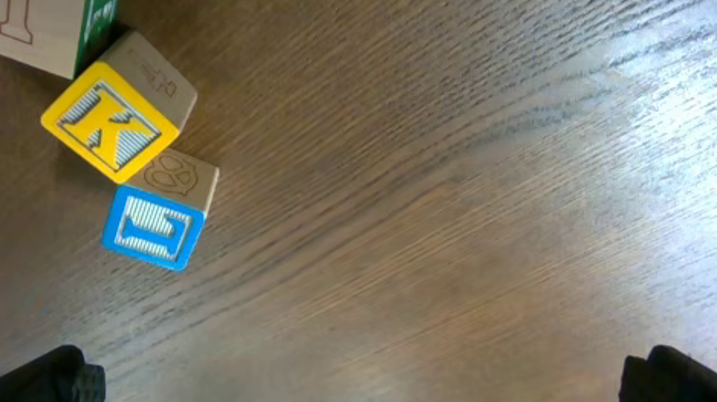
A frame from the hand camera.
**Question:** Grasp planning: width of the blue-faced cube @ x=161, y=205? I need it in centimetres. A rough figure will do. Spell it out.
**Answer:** three centimetres

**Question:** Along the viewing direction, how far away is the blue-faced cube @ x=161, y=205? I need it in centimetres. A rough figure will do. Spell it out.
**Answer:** sixteen centimetres

